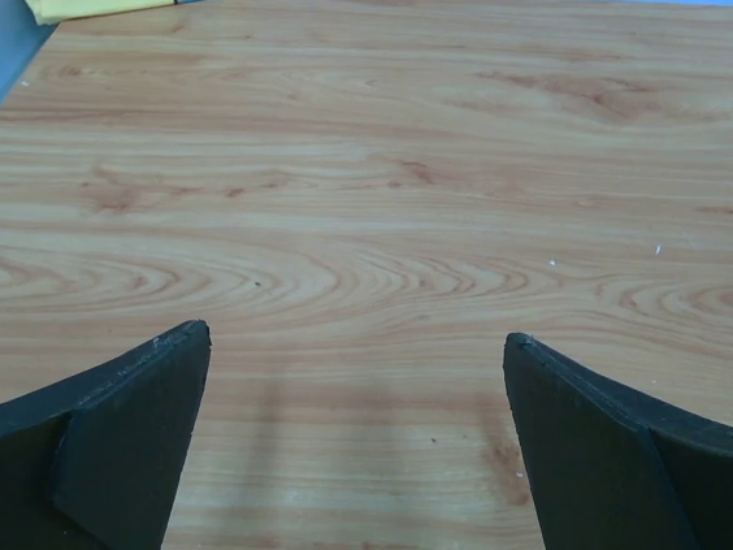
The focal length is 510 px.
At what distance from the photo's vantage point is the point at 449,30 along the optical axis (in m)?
0.418

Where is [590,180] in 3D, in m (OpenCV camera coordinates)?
(0.140, -0.059, 0.318)

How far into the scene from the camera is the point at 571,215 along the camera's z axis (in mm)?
300

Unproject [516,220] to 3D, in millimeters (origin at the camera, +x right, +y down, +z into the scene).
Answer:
(87, -32, 296)

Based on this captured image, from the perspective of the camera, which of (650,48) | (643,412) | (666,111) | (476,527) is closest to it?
(643,412)

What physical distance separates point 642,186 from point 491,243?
0.372 ft

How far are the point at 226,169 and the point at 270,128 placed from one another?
0.047m

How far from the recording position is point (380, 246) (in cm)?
28.1

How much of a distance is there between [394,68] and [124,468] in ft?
1.154

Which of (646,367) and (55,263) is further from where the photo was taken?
(55,263)

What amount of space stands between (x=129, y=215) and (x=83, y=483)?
0.234m

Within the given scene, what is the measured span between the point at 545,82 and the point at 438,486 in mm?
305

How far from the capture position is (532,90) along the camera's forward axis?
0.373m

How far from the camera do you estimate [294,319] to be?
0.252 meters

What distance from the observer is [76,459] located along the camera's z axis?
0.080 meters

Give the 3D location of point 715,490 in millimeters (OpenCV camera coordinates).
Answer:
(43, 26, 62)

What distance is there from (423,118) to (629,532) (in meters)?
0.305

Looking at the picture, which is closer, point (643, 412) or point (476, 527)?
point (643, 412)

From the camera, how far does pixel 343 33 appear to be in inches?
16.11

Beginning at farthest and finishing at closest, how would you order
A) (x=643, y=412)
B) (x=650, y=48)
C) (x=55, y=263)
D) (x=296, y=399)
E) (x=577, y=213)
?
(x=650, y=48) → (x=577, y=213) → (x=55, y=263) → (x=296, y=399) → (x=643, y=412)

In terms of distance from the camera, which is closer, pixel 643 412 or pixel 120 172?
pixel 643 412

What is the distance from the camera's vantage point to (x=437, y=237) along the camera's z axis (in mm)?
286

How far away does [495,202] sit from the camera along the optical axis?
304 millimetres
